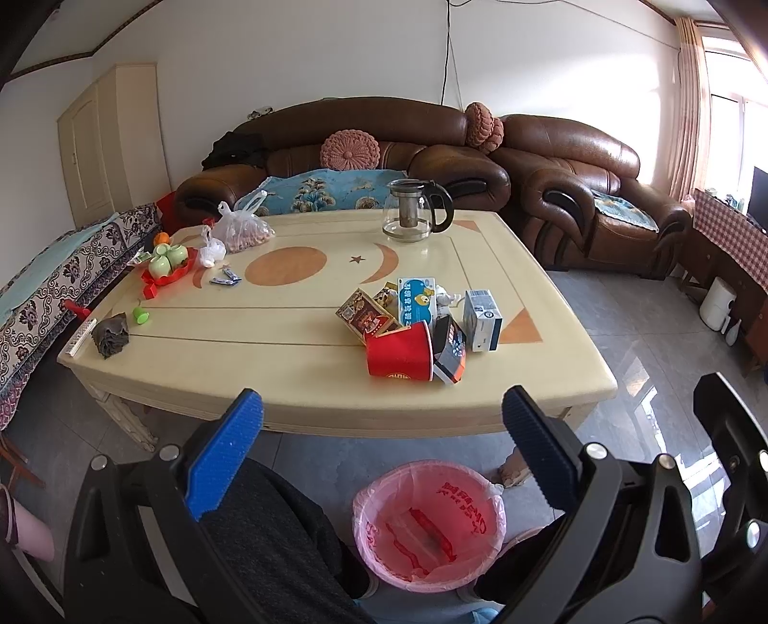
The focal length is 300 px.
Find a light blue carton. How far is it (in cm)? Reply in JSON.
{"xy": [416, 300], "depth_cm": 46.3}
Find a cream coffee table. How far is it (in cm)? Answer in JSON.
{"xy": [288, 379], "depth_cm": 40.7}
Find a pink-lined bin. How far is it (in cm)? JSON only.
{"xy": [428, 525], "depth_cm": 57.3}
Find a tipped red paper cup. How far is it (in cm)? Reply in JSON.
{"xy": [401, 355], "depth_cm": 37.6}
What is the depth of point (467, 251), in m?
0.713
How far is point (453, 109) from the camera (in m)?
1.610
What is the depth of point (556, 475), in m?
0.066
